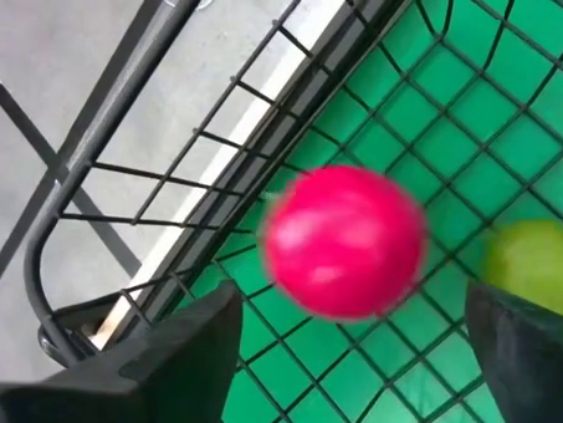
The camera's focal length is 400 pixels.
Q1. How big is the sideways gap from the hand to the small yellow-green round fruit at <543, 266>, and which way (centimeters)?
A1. 7.5 centimeters right

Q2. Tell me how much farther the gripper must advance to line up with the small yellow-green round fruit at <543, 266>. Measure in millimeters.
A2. approximately 43 millimeters

